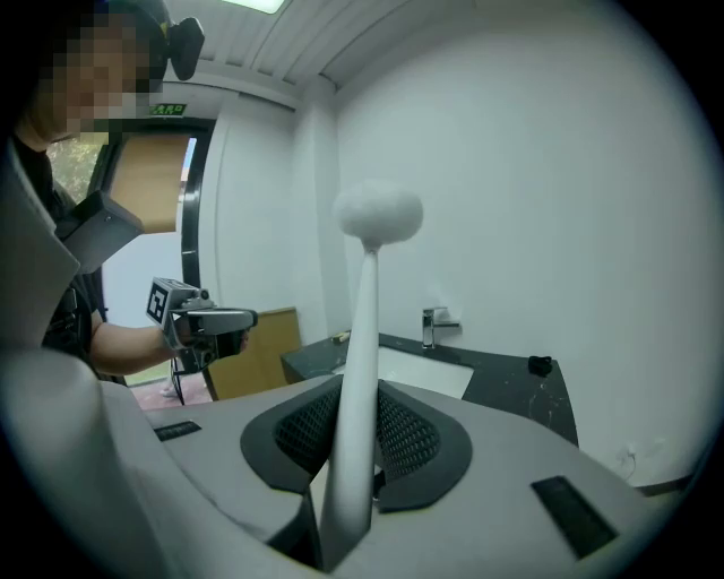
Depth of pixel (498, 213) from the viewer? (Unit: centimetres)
approximately 54.5 cm
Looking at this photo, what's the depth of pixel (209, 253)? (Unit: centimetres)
approximately 84.0 cm
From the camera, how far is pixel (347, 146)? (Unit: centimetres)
approximately 102.4 cm
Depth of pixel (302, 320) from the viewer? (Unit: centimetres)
approximately 119.8 cm
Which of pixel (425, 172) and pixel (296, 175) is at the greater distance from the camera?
pixel (296, 175)
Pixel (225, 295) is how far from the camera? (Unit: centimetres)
approximately 91.5 cm
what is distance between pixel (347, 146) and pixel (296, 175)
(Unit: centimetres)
approximately 43.4 cm
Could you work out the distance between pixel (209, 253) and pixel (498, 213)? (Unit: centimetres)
approximately 152.0 cm
